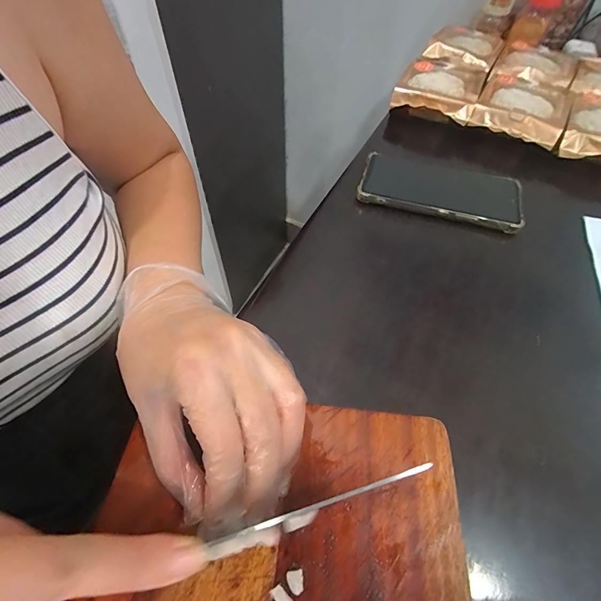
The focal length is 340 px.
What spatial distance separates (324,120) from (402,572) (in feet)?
3.405

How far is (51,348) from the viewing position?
0.676 ft

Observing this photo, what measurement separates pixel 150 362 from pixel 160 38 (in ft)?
1.827

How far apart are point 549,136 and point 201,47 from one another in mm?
967

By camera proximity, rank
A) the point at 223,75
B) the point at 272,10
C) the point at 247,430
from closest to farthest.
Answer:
the point at 247,430 → the point at 272,10 → the point at 223,75

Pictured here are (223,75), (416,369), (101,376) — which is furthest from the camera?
(223,75)

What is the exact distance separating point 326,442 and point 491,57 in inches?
22.57

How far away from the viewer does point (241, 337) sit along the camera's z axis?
6.89 inches

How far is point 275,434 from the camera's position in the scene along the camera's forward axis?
0.522ft

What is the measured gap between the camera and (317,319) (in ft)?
0.908

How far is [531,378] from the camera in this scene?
0.813ft

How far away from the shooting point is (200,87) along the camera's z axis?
1035mm

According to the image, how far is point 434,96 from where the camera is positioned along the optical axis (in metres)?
0.413

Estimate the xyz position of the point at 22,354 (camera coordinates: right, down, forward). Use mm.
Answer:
(-160, 31, 195)

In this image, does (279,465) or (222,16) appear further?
(222,16)

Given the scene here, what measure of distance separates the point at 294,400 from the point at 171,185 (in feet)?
0.781

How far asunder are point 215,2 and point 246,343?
1.043 meters

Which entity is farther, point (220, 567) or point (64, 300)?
point (64, 300)

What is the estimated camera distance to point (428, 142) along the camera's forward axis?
0.435m

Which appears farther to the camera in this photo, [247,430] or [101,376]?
[101,376]

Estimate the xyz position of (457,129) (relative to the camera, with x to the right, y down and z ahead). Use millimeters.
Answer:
(193, -211, 418)

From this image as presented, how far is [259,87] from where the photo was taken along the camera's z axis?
0.964m

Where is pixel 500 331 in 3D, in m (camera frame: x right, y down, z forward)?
(0.159, 0.025, 0.270)
